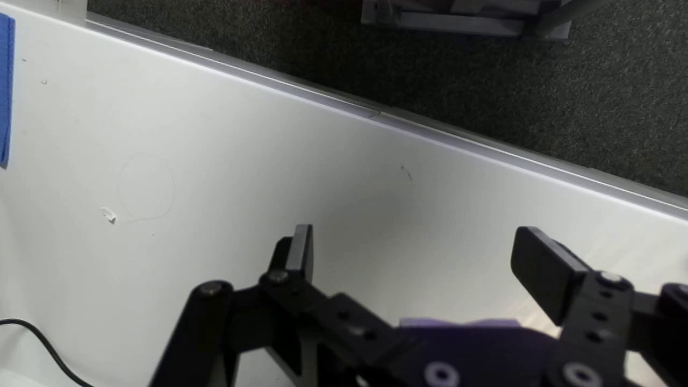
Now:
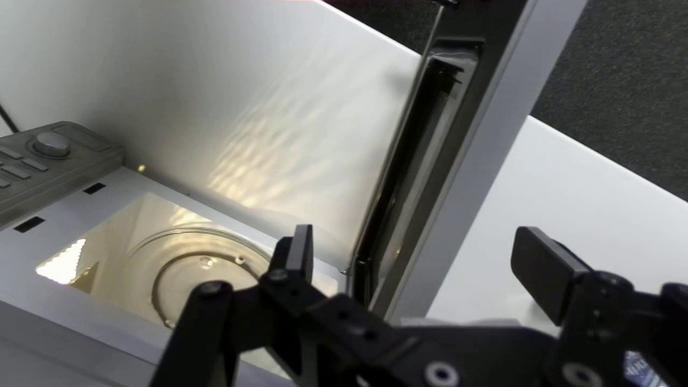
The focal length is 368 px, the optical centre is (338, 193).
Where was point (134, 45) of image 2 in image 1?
[393, 254]
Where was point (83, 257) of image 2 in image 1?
out of view
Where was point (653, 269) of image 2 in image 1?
out of view
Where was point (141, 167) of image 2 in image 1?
hidden
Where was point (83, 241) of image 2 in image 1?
out of view
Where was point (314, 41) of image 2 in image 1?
[599, 234]
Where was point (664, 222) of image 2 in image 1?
out of view
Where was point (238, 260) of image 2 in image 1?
out of view
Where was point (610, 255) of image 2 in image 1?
out of view
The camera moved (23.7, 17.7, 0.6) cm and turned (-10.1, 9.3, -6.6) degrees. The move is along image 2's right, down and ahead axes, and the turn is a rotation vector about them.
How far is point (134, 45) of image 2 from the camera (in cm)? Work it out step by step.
Same point in image 1: (393, 254)
Lens distortion: small
Corrected for the turn = (393, 254) rotated by (10.1, -9.3, 6.6) degrees = (329, 191)
Shift in x = 329 - 134 = 195 px
Pixels from centre = 329 - 338 = -9 px
Depth = (focal length * move right - pixels from centre * move ahead) / shift = (368 * 23.7 - (-9) * 0.6) / 195 = (8721.6 - (-5.4)) / 195 = 8727 / 195 = 44.8 cm
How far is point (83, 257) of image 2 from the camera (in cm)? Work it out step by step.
Same point in image 1: out of view, so can't triangulate
Depth ≈ 38.9 cm
